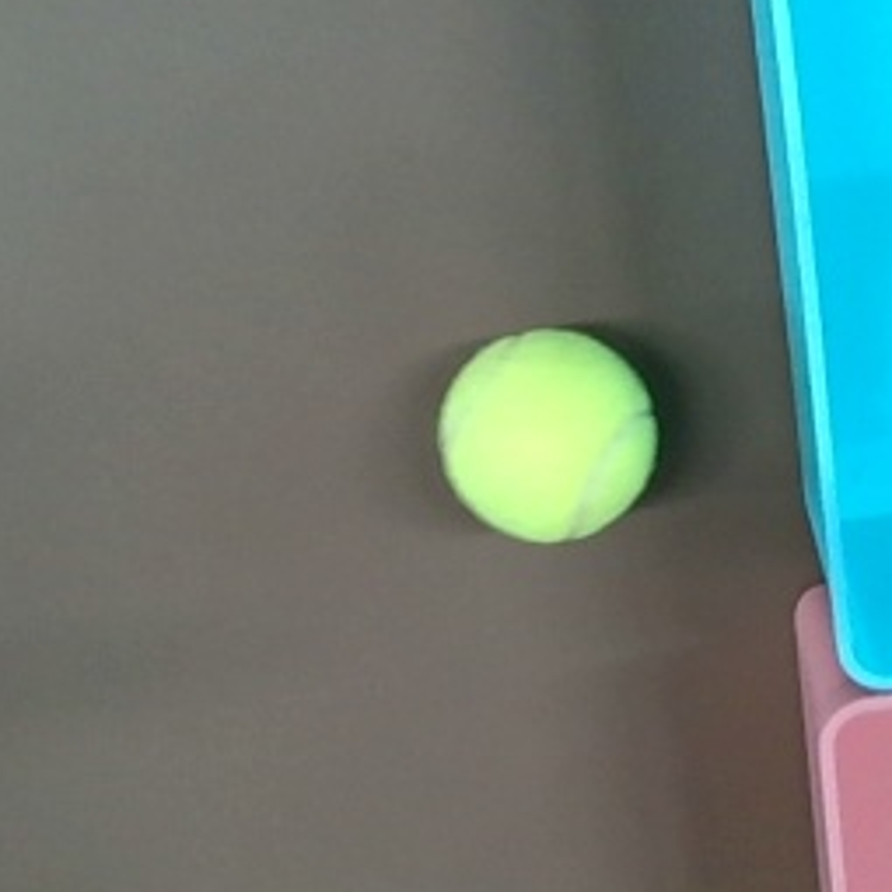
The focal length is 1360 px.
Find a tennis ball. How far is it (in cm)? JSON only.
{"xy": [543, 418], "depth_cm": 41.3}
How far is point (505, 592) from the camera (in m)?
0.480
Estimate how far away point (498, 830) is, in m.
0.516
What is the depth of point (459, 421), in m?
0.424
